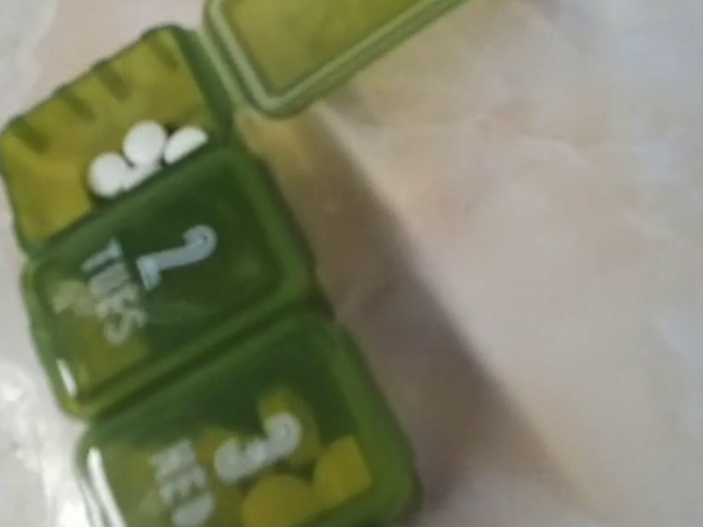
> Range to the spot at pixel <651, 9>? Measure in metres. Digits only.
0.136
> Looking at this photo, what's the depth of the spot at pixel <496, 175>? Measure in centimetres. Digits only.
13.3
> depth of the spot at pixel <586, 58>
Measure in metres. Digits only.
0.136
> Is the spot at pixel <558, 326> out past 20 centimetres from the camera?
Nope.
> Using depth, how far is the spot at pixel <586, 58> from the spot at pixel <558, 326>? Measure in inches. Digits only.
1.8
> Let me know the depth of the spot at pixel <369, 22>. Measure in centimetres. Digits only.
12.2
